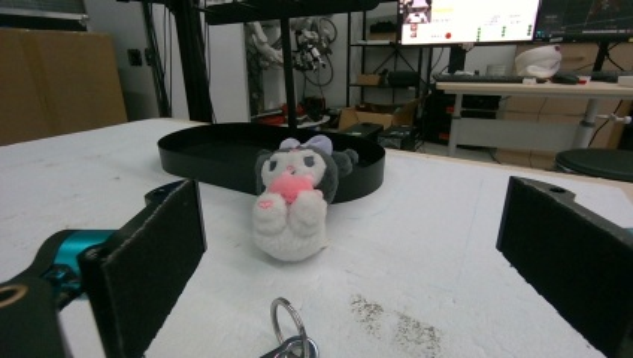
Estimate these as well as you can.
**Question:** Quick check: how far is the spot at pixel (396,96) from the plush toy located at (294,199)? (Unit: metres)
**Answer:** 3.319 metres.

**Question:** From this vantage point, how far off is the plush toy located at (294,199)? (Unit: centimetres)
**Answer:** 20.7 centimetres.

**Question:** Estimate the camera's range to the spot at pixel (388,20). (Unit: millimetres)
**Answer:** 3114 millimetres.

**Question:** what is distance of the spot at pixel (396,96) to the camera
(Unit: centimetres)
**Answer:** 330.6 centimetres.

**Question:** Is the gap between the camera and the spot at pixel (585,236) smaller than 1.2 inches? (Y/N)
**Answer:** N.

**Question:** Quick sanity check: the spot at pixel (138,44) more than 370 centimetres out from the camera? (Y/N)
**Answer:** N.

